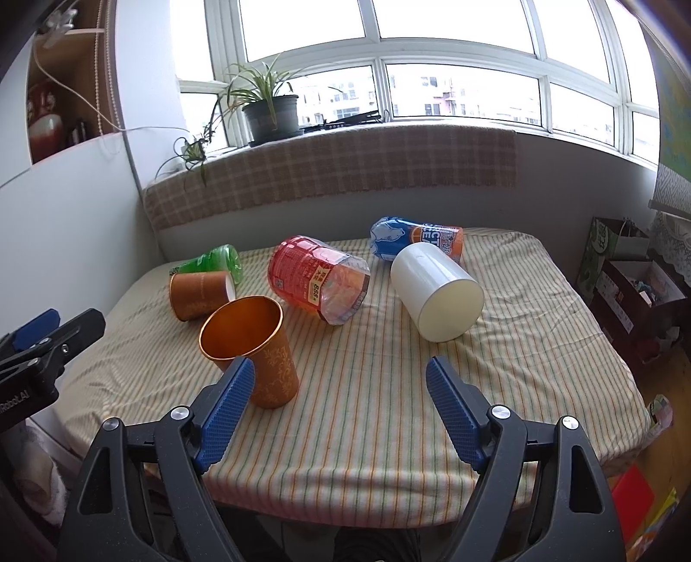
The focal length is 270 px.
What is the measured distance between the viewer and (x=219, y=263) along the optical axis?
14.29 inches

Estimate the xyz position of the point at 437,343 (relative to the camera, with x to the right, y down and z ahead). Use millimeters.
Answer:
(98, 56, 252)

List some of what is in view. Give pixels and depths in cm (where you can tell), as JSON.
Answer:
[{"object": "orange metal cup", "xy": [255, 346]}, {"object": "white cup", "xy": [436, 298], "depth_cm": 21.9}, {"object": "red bottle", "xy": [320, 281], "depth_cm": 25.6}, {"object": "blue bottle", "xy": [415, 238]}]

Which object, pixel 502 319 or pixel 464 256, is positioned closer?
pixel 502 319

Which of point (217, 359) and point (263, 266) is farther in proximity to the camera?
point (263, 266)

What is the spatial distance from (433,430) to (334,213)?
1.537 ft

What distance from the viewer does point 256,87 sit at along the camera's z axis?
50.2 centimetres

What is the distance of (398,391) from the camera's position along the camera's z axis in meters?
0.216

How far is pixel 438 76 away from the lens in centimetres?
89.4

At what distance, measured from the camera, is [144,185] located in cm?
56.0

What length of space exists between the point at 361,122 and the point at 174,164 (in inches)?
24.49

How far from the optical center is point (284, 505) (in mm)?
145

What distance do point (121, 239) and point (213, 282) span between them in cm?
45.6

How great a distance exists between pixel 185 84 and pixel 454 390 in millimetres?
1159

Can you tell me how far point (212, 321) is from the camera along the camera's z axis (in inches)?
8.12

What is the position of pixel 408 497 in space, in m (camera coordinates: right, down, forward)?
(0.047, 0.144, 0.136)

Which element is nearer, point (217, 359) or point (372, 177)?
point (217, 359)

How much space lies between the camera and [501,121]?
943mm
